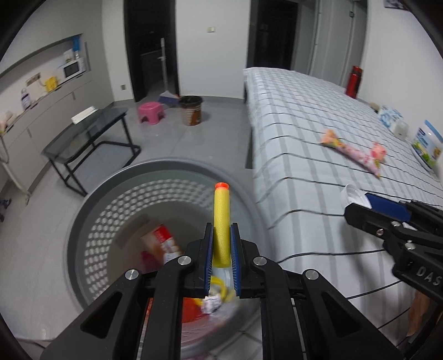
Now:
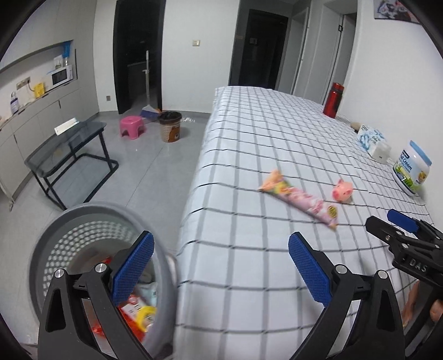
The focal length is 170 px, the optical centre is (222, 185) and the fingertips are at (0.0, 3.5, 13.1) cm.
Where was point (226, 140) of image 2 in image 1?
[278, 107]
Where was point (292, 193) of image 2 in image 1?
[346, 147]
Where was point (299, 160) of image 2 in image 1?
[339, 127]
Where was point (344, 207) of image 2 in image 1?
[381, 165]
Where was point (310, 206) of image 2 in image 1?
[360, 157]
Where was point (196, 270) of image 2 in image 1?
[297, 200]
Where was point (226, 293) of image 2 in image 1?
[324, 219]
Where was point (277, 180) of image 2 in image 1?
[333, 137]
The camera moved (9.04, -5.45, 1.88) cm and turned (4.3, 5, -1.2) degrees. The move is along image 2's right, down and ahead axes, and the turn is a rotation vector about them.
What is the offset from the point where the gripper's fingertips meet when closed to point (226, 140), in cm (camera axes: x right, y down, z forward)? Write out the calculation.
Match in image 1: (278, 107)
Lens distortion: too large to triangulate
Depth by eye ≈ 34.1 cm
Right of the camera ≈ 0.8 cm
Down from the camera ≈ -9.2 cm
Offset = (right, down, depth) - fingertips = (0.8, -9.2, 34.1) - (0.0, 3.5, 13.1) = (0.8, -12.7, 21.0) cm
If I closed now, would that point be between the fingertips? no
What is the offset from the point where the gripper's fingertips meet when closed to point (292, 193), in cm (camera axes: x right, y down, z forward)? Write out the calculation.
Match in image 1: (346, 147)
Lens distortion: too large to triangulate
Depth by eye ≈ 22.8 cm
Right of the camera ≈ 10.0 cm
Down from the camera ≈ 1.2 cm
Offset = (right, down, depth) - fingertips = (10.0, 1.2, 22.8) - (0.0, 3.5, 13.1) = (10.0, -2.3, 9.7) cm
If I closed now, would that point be between the fingertips? no
